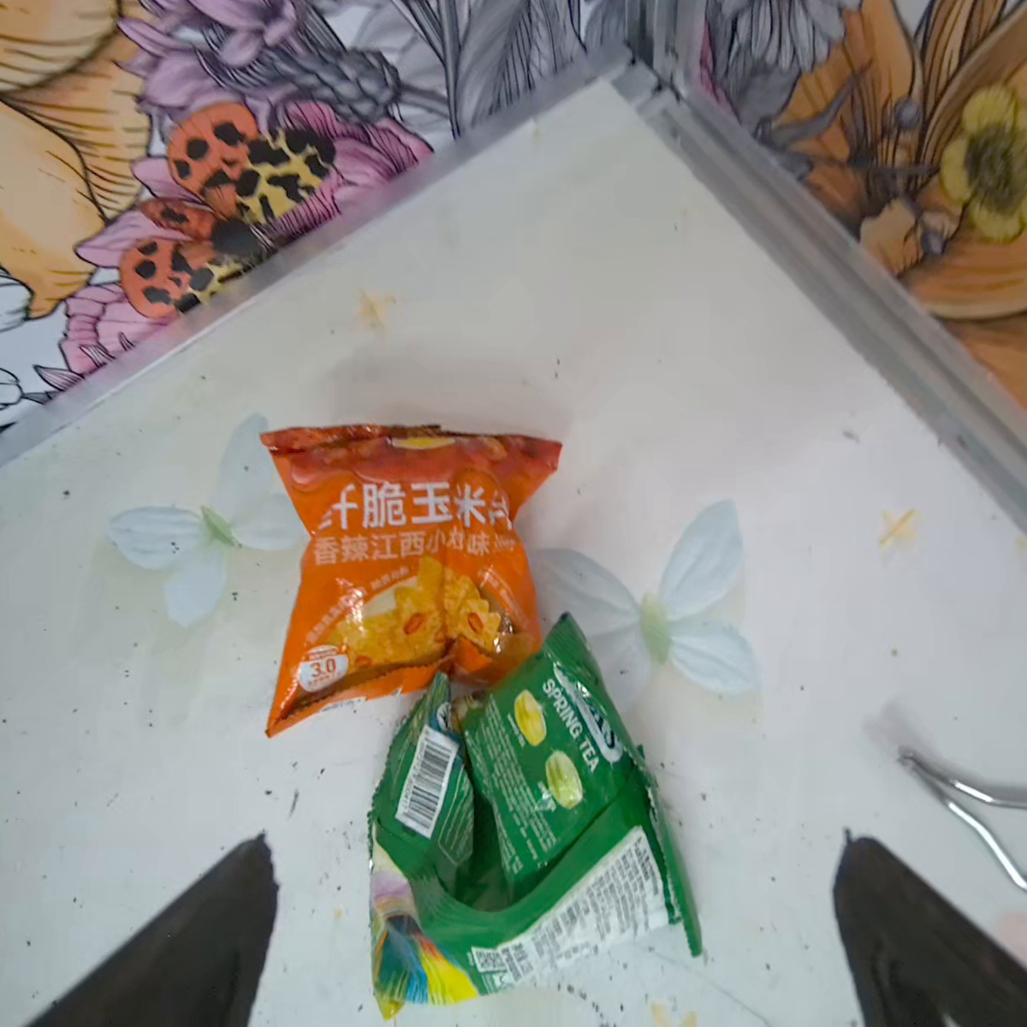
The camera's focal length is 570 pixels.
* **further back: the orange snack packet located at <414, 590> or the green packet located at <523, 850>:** the orange snack packet
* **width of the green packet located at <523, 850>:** 114 mm
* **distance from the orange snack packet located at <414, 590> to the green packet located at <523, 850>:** 102 mm
